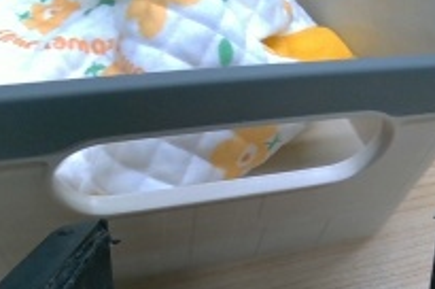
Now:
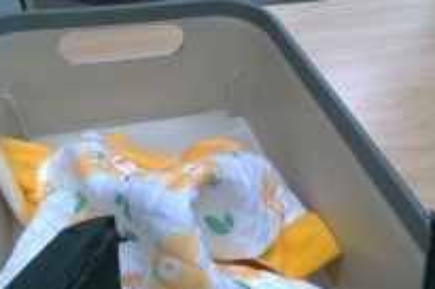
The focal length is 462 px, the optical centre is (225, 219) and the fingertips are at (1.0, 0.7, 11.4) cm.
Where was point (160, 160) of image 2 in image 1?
out of view
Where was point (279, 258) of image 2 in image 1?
[284, 52]
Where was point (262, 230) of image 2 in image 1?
[267, 4]
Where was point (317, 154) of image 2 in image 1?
out of view
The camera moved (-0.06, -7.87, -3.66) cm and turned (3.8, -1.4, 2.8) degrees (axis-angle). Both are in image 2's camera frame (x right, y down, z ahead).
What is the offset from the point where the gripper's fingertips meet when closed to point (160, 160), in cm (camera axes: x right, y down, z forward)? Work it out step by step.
Match in image 1: out of view, so can't triangulate
Depth: about 27.1 cm
Right of the camera = (x - centre x) * depth / focal length = (160 - 225) * 27.1 / 462 = -3.8 cm
Down from the camera = (y - centre y) * depth / focal length = (160 - 219) * 27.1 / 462 = -3.5 cm
Offset = (right, down, depth) - fingertips = (-3.8, -3.5, 27.1) - (1.0, 0.7, 11.4) = (-4.8, -4.2, 15.7) cm
Is that point where the fingertips would close? no
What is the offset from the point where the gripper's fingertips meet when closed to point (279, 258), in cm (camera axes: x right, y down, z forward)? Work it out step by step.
Match in image 1: (284, 52)
Lens distortion: small
Without the rotation = (284, 52) rotated by (-3.8, 1.4, -2.8) degrees = (287, 83)
Disparity in y = 83 - 258 = -175 px
Pixels from centre = 83 - 219 = -136 px
Depth = (focal length * move down - pixels from centre * move ahead) / disparity = (462 * (-7.87) - (-136) * (-3.66)) / (-175) = (-3635.94 - 497.76) / (-175) = -4133.7 / (-175) = 23.6 cm
Right of the camera = (x - centre x) * depth / focal length = (279 - 225) * 23.6 / 462 = 2.8 cm
Down from the camera = (y - centre y) * depth / focal length = (258 - 219) * 23.6 / 462 = 2.0 cm
Offset = (right, down, depth) - fingertips = (2.8, 2.0, 23.6) - (1.0, 0.7, 11.4) = (1.8, 1.3, 12.2) cm
Is that point where the fingertips would close? no
